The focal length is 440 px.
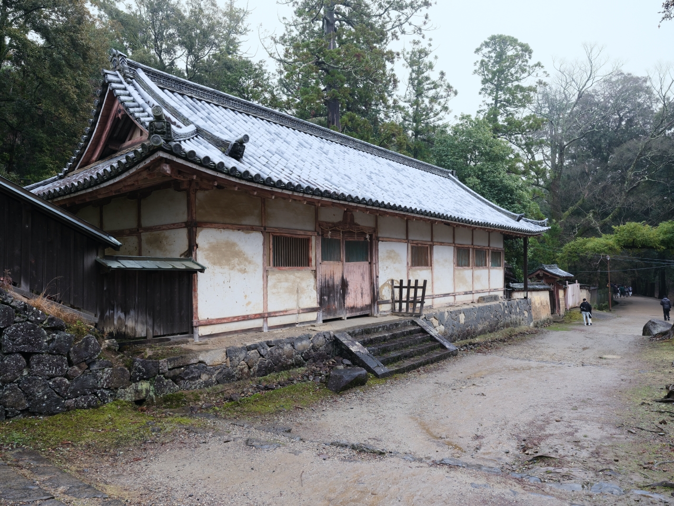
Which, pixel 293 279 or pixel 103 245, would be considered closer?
pixel 103 245

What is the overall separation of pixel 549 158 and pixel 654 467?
43.3 meters

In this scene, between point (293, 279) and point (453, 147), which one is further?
point (453, 147)

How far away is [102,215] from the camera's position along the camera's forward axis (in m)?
10.3

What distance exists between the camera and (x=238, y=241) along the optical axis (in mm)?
8609

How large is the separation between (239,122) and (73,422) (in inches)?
350

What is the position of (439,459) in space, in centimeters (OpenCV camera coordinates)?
(124, 248, 529)

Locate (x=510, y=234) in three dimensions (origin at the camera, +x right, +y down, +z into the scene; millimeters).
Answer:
(7659, -825, 19438)

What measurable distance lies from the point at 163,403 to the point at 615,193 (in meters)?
42.2

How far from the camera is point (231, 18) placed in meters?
33.3

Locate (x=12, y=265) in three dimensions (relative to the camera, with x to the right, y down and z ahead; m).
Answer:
(-4.26, 0.17, 5.77)

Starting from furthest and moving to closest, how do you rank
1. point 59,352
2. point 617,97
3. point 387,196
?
point 617,97 → point 387,196 → point 59,352

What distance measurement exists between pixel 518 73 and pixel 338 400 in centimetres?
4339

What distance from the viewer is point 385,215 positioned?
11602 mm

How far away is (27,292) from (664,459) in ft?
26.7

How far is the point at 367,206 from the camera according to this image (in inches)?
401

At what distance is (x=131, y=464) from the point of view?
463 centimetres

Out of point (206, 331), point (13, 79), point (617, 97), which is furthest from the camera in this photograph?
point (617, 97)

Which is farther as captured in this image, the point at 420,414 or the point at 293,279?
the point at 293,279

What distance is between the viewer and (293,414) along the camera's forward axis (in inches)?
275

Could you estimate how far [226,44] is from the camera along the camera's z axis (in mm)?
32156

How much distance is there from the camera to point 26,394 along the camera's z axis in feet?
17.5

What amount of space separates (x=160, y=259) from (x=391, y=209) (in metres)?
5.65
